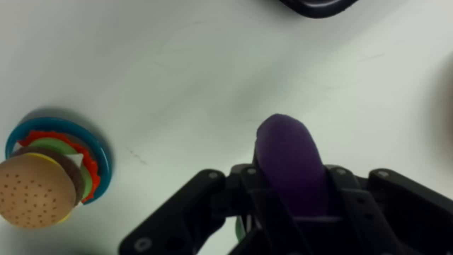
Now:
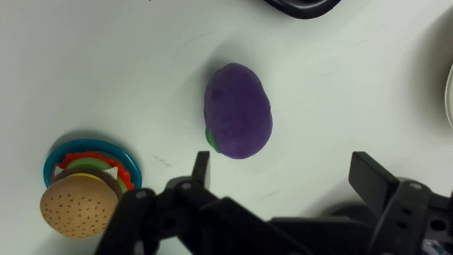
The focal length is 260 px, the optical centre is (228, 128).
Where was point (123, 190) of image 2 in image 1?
[86, 181]
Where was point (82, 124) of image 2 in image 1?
[56, 103]
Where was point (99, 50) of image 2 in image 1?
[85, 24]
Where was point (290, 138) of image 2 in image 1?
hidden
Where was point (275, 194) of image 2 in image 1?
hidden
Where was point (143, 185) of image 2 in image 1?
[112, 180]
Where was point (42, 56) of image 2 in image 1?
[23, 22]
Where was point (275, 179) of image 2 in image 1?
hidden
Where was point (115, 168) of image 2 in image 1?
[80, 155]
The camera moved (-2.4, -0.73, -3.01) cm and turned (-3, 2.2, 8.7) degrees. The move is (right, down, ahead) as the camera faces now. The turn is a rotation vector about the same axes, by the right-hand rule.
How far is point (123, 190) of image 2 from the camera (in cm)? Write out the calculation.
Match in image 1: (86, 181)
Lens distortion: small
Without the rotation = (86, 181) rotated by (3, -2.2, -8.7) degrees = (83, 190)
Parallax in x = 83 - 123 = -40 px
Pixels from centre = 83 - 228 = -145 px
Depth = (focal length * move right - pixels from centre * move ahead) / parallax = (260 * (-2.4) - (-145) * (-3.01)) / (-40) = (-624 - 436.45) / (-40) = -1060.45 / (-40) = 26.5 cm
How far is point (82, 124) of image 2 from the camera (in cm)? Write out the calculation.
Match in image 1: (56, 103)
Lens distortion: small
Without the rotation = (56, 103) rotated by (3, -2.2, -8.7) degrees = (38, 116)
Parallax in x = 38 - 82 = -44 px
Pixels from centre = 38 - 228 = -190 px
Depth = (focal length * move right - pixels from centre * move ahead) / parallax = (260 * (-2.4) - (-190) * (-3.01)) / (-44) = (-624 - 571.9) / (-44) = -1195.9 / (-44) = 27.2 cm
